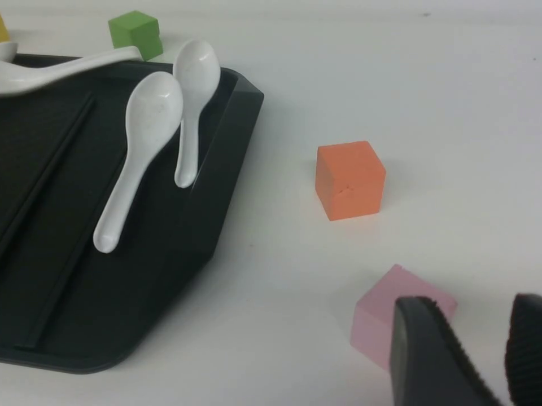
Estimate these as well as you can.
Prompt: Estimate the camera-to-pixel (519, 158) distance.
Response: 373 mm

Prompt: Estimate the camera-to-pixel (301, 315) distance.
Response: 275 mm

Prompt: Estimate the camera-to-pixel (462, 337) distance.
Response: 263 mm

